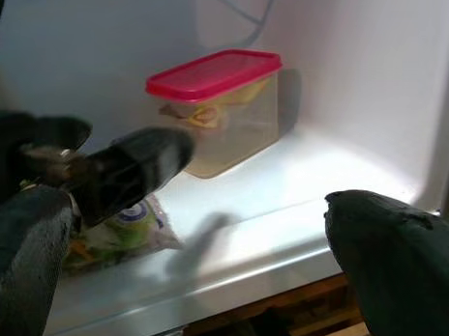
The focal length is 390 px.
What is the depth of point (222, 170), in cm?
28.6
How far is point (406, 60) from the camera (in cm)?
19.3
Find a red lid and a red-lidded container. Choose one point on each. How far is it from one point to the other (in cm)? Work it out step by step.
Red lid: at (196, 81), depth ≈ 29.1 cm
Red-lidded container: at (221, 96), depth ≈ 28.9 cm
Offset in the image plane ≈ 2.1 cm
Depth offset = 29.1 - 28.9 = 0.2 cm
Total distance = √(offset in the image plane² + depth offset²) = √(2.1² + 0.2²) = 2.1 cm
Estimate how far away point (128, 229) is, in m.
0.23
